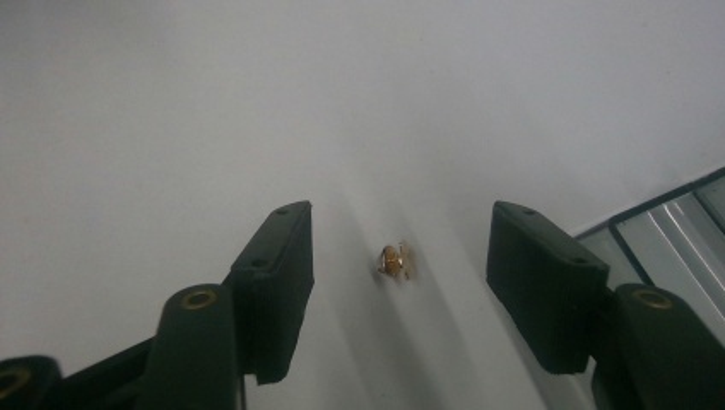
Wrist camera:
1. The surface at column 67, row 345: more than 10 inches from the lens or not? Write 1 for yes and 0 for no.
0
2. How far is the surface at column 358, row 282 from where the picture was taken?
It's roughly 0.13 meters from the lens.
